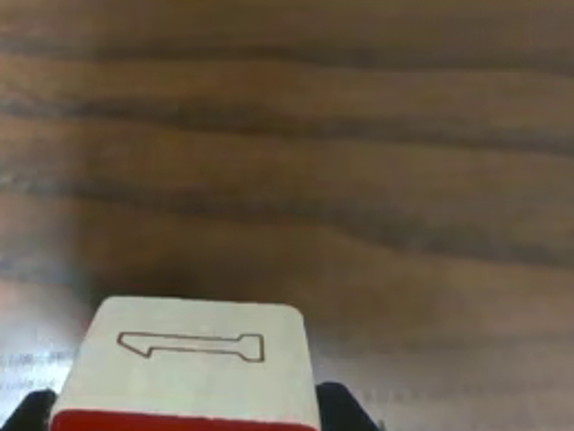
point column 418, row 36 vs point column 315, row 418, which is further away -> Point column 418, row 36
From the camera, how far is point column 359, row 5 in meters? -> 0.112 m
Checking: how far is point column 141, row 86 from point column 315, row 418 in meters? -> 0.059 m
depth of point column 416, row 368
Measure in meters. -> 0.121 m
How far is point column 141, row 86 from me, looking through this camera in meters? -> 0.111 m
